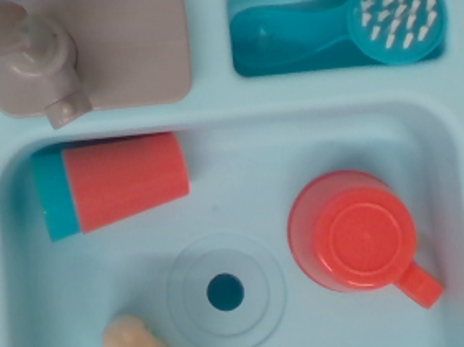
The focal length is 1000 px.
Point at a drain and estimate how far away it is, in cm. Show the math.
Location: (225, 281)
Edges: (169, 293), (284, 293)
Size in pixels = 284 - 169 = 115 px
True size: about 5.6 cm
Distance = focal length * true size / size in pixels = 1000 * 5.6 / 115 = 48.7 cm
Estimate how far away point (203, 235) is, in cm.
49.4
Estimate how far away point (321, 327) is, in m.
0.49
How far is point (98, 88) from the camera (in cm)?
42.1
